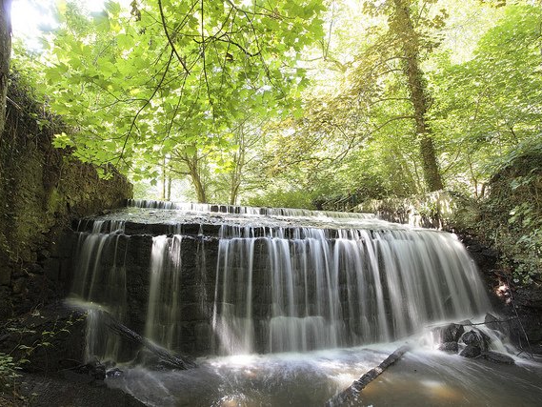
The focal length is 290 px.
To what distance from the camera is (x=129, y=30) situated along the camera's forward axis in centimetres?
227

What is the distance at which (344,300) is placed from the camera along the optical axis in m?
6.17

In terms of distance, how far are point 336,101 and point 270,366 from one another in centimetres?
624

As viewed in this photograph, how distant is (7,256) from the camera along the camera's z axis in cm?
446

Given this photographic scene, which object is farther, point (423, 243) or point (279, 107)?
point (423, 243)

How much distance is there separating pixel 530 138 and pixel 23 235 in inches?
395

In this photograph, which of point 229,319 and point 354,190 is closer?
point 229,319

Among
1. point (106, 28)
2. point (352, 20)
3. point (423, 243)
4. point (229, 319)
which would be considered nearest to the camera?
point (106, 28)

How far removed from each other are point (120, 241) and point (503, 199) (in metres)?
8.92

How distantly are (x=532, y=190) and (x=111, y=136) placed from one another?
8521 millimetres

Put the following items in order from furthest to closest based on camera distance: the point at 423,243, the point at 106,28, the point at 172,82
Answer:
the point at 423,243 → the point at 172,82 → the point at 106,28

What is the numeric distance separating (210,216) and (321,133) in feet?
12.9

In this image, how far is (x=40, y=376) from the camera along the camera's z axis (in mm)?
3557

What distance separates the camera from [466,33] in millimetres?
19417

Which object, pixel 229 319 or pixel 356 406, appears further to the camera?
pixel 229 319

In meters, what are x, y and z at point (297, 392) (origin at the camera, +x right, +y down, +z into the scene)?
(0.36, 2.56, 3.95)

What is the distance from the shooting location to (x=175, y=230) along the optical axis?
19.8ft

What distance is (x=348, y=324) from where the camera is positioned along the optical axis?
5.99 metres

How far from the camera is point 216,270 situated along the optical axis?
5.53m

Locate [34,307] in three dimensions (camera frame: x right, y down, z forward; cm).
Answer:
(-379, 167, 469)

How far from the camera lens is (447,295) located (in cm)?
714

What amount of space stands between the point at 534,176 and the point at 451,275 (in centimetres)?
288

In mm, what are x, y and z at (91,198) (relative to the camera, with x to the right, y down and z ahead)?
(-4311, -114, 7023)
